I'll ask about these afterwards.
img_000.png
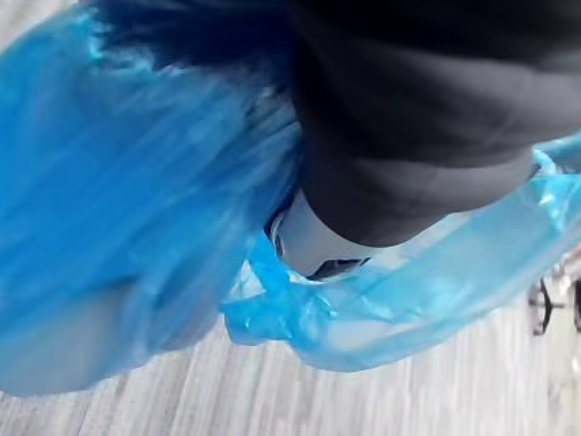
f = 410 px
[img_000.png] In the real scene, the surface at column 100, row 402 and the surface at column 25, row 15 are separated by 23.1 in, point to point.
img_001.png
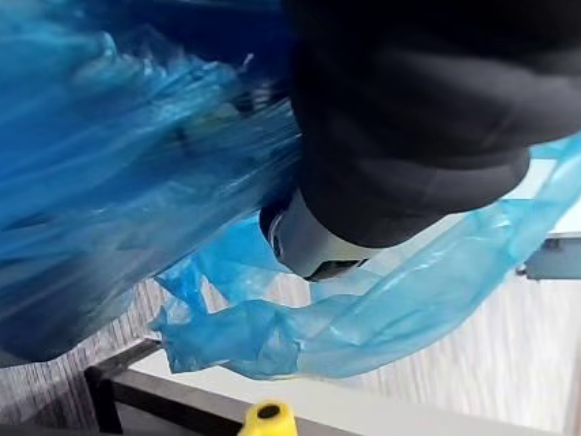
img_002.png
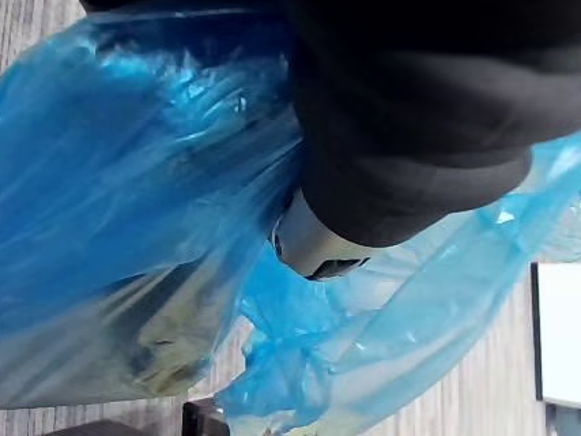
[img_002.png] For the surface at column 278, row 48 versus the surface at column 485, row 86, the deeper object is the surface at column 278, row 48.
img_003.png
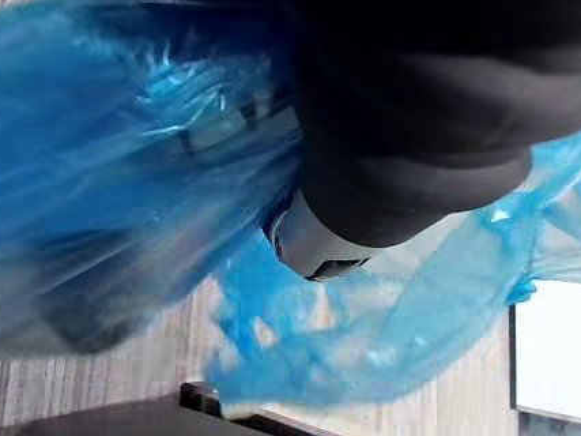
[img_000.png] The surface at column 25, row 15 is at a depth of 23.8 in.
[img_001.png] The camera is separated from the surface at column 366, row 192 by 2.6 in.
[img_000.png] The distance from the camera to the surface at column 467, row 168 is 3.3 in.
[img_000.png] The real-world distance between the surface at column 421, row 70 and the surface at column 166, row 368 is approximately 31.6 in.
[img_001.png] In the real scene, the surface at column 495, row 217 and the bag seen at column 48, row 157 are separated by 4.3 in, point to point.
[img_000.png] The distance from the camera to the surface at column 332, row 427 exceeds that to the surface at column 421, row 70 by 43.4 in.
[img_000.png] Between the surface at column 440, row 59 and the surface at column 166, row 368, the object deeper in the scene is the surface at column 166, row 368.
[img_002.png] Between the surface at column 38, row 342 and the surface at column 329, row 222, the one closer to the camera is the surface at column 329, row 222.
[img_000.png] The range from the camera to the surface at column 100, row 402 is 26.8 in.
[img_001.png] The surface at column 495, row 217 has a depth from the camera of 4.3 in.
